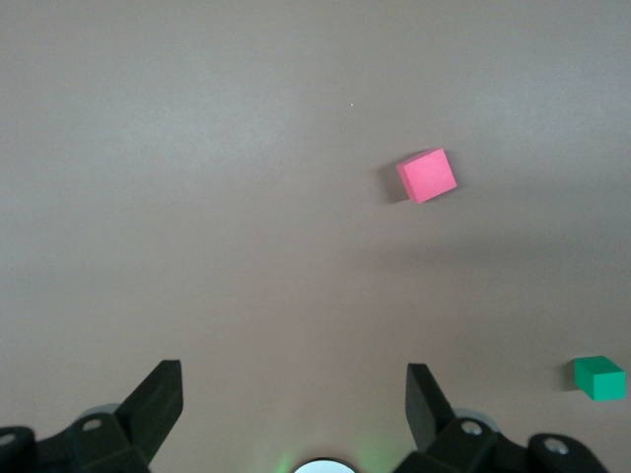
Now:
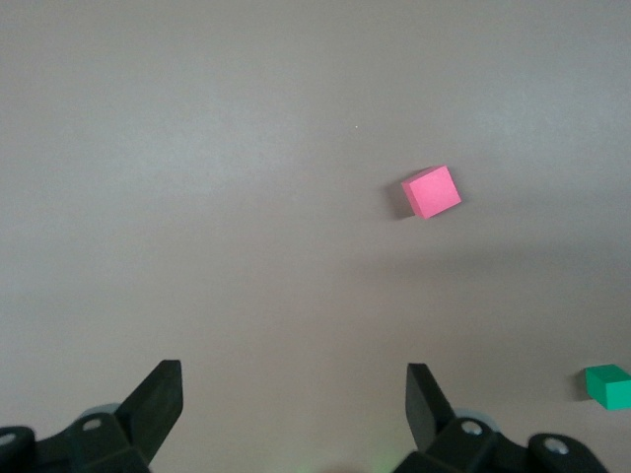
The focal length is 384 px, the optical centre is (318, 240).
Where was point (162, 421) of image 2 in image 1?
on the gripper
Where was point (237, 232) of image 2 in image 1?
[225, 211]
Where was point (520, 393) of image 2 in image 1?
[508, 382]
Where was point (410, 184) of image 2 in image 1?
[405, 167]
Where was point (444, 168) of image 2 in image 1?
[440, 150]
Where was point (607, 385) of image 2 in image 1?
[595, 377]
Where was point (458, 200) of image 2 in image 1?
[454, 185]
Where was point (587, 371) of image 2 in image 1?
[576, 362]
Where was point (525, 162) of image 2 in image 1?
[525, 147]
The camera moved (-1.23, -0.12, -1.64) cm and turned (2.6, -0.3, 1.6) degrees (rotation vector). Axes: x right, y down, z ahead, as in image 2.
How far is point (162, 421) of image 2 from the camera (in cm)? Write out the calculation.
Match in image 1: it moves with the camera, so can't triangulate
Estimated depth ~ 13.4 cm
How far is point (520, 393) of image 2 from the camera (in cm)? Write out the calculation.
Match in image 1: (508, 382)
Lens distortion: small
With the camera's turn undone = (508, 382) rotated by (-2.6, 0.3, -1.6) degrees = (518, 397)
Shift in y = 397 - 393 = 4 px, too small to triangulate
Estimated depth ~ 67.4 cm
